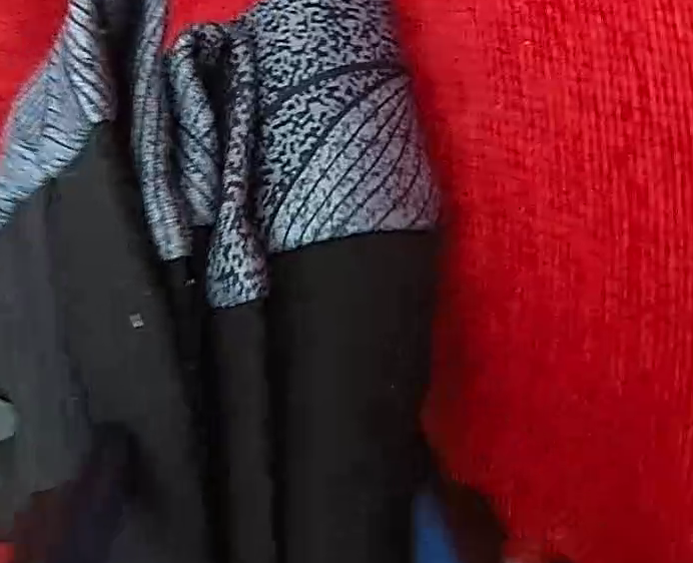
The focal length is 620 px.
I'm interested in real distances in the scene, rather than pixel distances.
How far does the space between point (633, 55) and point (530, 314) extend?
2.08 inches

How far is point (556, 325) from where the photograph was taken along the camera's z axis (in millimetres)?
113

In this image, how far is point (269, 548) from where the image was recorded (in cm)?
11.6

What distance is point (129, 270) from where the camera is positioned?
0.110m

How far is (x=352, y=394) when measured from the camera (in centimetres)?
11.3

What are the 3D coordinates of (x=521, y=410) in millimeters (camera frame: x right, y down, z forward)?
(36, 26, 120)

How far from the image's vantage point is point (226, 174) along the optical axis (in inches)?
4.61

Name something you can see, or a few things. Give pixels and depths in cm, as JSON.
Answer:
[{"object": "pants", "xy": [211, 461], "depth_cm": 11.7}]

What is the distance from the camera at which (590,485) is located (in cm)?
10.9

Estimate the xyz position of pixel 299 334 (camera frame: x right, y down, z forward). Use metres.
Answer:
(-0.009, 0.010, 0.115)

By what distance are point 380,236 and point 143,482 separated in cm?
6.7

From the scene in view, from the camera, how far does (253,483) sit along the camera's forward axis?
0.115 meters

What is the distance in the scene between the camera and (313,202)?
115 mm

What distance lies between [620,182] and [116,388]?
0.338 ft

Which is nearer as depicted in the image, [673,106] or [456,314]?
[673,106]

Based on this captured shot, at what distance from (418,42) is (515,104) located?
28mm
